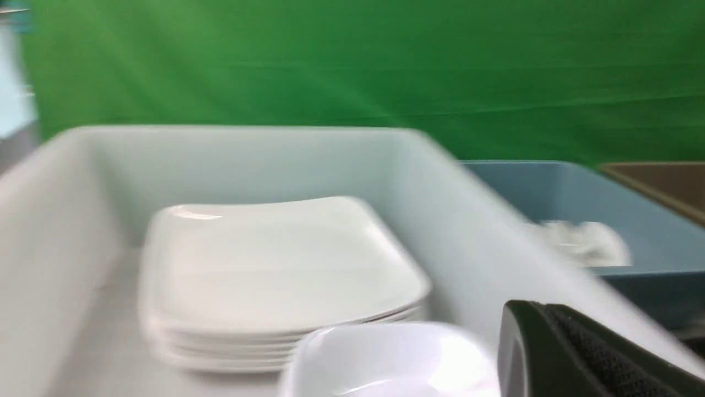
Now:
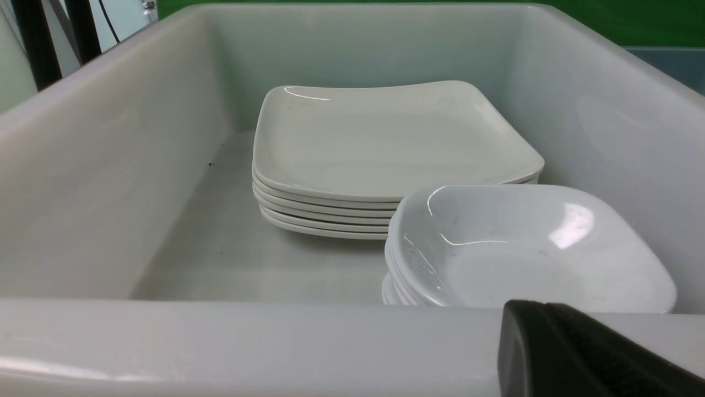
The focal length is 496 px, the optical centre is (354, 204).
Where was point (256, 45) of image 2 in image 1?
[148, 164]
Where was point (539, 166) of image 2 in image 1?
[422, 289]
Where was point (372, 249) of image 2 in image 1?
[270, 380]
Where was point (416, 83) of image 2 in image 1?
[309, 197]
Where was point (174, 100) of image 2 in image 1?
[58, 231]
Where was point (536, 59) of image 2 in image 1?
[414, 179]
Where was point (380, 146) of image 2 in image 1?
[276, 268]
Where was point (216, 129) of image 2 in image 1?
[103, 250]
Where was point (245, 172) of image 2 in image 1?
[135, 297]
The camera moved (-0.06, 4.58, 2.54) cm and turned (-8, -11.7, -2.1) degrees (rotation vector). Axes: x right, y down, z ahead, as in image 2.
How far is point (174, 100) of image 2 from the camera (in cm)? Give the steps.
Same point in image 1: (58, 231)
Lens distortion: small
With the camera's turn undone = (58, 231) rotated by (8, 11.7, 2.1) degrees = (182, 154)
Parallax in y = 154 - 100 = 54 px
Pixels from centre = 154 - 204 = -50 px
Depth = (focal length · move down - pixels from centre · move ahead) / parallax = (496 · 4.58 - (-50) · 2.54) / 54 = (2271.68 - (-127)) / 54 = 2398.68 / 54 = 44.4 cm
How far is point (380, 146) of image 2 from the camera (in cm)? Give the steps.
Same point in image 1: (276, 268)
Lens distortion: small
With the camera's turn undone = (276, 268) rotated by (8, 11.7, 2.1) degrees = (377, 197)
Parallax in y = 197 - 146 = 51 px
Pixels from centre = 197 - 204 = -7 px
Depth = (focal length · move down - pixels from centre · move ahead) / parallax = (496 · 4.58 - (-7) · 2.54) / 51 = (2271.68 - (-17.78)) / 51 = 2289.46 / 51 = 44.9 cm
